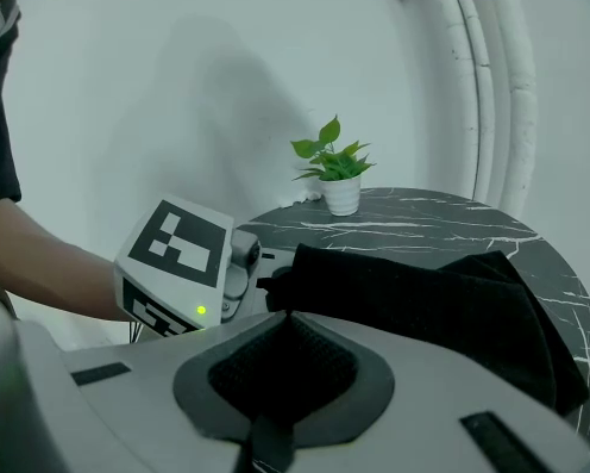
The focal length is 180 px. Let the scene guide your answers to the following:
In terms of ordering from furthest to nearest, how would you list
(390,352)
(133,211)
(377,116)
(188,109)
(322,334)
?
(377,116), (133,211), (188,109), (322,334), (390,352)

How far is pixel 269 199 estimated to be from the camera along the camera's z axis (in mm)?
584

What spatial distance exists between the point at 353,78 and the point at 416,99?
1.207 feet

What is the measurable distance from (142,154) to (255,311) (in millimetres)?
552

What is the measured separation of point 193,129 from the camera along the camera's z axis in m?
0.412

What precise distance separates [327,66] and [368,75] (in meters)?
0.174

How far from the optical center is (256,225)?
526mm

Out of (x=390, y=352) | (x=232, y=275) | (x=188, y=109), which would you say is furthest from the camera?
(x=188, y=109)

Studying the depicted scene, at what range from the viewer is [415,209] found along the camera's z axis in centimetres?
39.4

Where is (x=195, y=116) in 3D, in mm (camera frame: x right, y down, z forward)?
(-276, -331, 399)

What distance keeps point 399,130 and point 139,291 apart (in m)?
0.907

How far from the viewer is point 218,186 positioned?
0.506m

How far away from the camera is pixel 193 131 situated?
0.414 meters

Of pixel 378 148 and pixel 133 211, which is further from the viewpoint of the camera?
pixel 378 148

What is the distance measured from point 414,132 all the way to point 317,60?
0.545 meters

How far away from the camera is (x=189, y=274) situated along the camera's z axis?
0.090 metres

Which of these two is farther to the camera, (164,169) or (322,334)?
(164,169)

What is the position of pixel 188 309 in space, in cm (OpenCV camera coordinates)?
(-5.4, 3.7, 8.0)

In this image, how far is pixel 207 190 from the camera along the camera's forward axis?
0.498 meters

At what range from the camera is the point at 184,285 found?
8.5cm

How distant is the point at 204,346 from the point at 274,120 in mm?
575

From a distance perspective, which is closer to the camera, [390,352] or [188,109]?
[390,352]

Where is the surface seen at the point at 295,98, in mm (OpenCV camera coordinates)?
(3, -427, 469)
